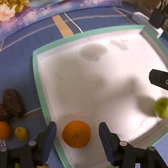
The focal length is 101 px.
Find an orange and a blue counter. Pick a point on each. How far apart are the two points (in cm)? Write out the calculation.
Orange: pixel (76, 133), depth ≈ 11.9 cm
Blue counter: pixel (9, 66), depth ≈ 20.1 cm
Difference in the image plane ≈ 20.4 cm
Depth difference = 20.1 − 11.9 = 8.2 cm
Distance = √(difference in the image plane² + depth difference²) = √(20.4² + 8.2²) = 22.0 cm
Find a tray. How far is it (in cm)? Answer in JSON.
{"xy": [37, 80], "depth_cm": 15.4}
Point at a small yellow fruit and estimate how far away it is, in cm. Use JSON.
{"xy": [21, 133], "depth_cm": 14.1}
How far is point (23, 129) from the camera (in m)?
0.146
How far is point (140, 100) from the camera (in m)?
0.154
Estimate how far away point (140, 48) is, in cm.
18.6
